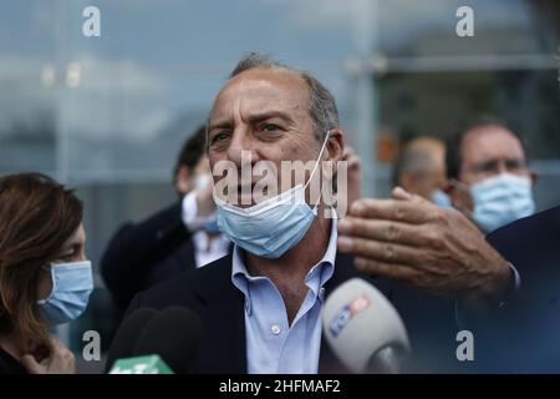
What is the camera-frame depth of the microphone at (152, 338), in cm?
212.3
